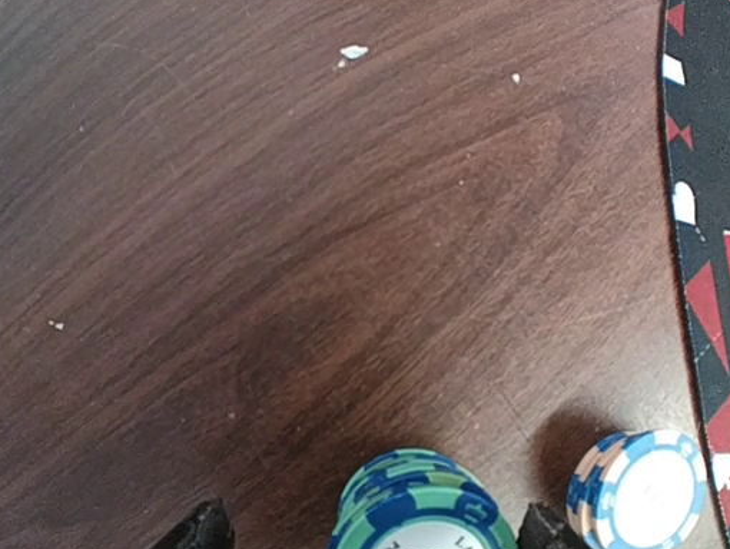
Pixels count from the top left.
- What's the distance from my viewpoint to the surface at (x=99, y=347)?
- 126 mm
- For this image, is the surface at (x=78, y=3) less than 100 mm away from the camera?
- No
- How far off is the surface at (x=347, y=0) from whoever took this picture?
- 151 mm
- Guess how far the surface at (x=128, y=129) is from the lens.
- 139 mm
